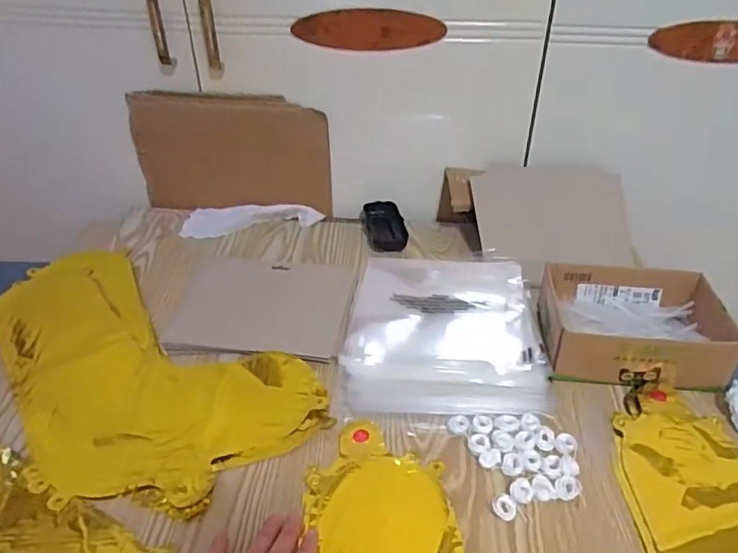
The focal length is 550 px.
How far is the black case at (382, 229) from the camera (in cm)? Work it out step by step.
Edges: (385, 201), (385, 252)
Actual size ≈ 7.6 cm
Size in pixels = 252 - 201 = 51 px
Depth = focal length × actual size / size in pixels = 550 × 7.6 / 51 = 82.0 cm
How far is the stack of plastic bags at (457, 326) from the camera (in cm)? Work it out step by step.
Edges: (338, 359), (543, 357)
Actual size ≈ 23.8 cm
Size in pixels = √((543 - 338)² + (359 - 357)²) = 205 px
Depth = focal length × actual size / size in pixels = 550 × 23.8 / 205 = 63.9 cm
